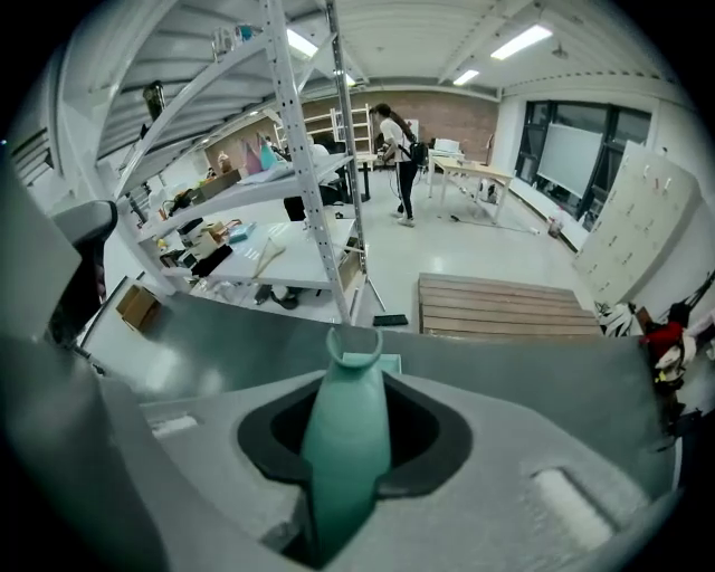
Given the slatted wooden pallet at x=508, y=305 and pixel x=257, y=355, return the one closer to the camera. pixel x=257, y=355
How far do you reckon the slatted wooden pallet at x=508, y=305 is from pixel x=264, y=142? 178.2 centimetres
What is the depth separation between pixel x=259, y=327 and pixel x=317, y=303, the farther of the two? 26.2 centimetres
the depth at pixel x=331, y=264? 63.0 centimetres
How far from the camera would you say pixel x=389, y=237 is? 199.9 centimetres
